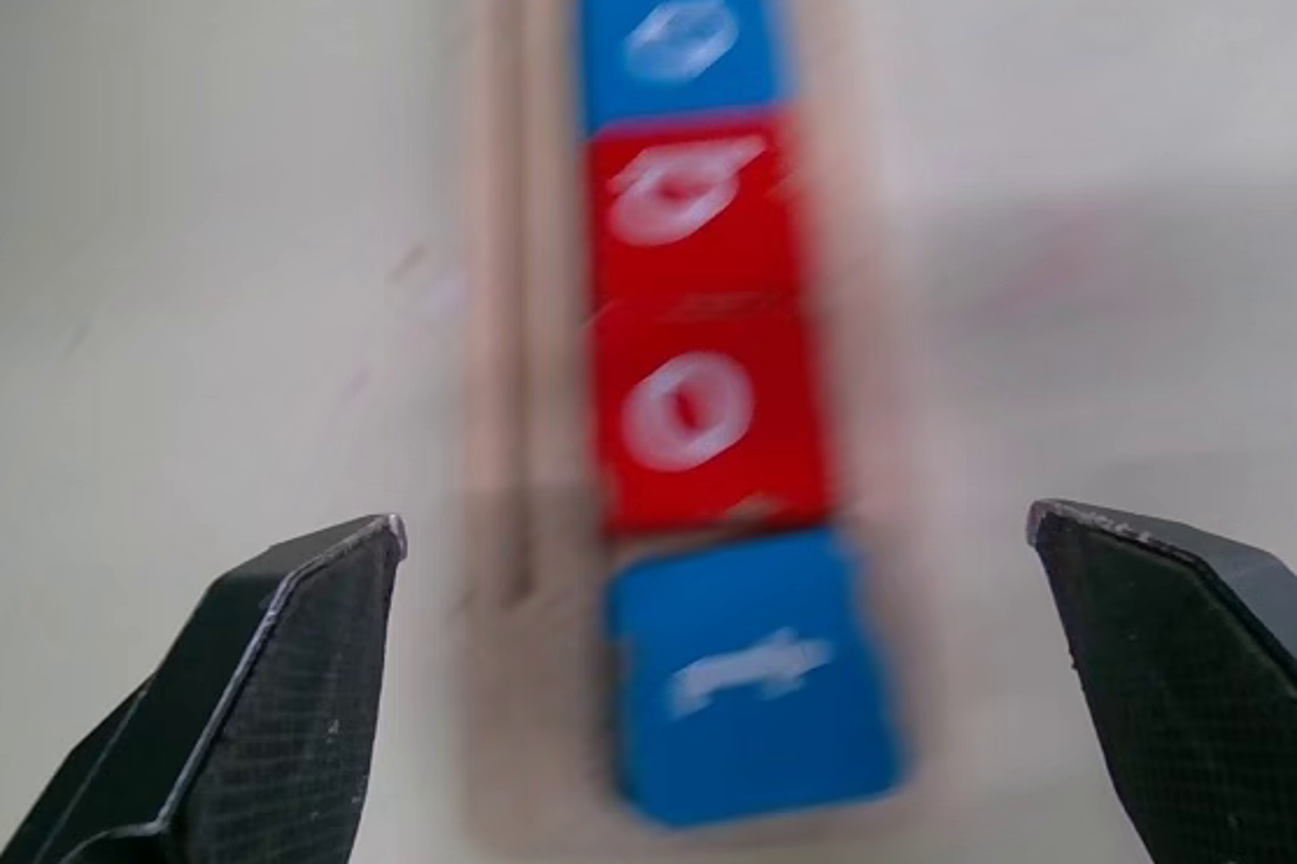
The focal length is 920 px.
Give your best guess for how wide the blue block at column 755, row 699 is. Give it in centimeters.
approximately 3.0 centimeters
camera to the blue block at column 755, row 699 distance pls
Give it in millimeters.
approximately 104 millimeters
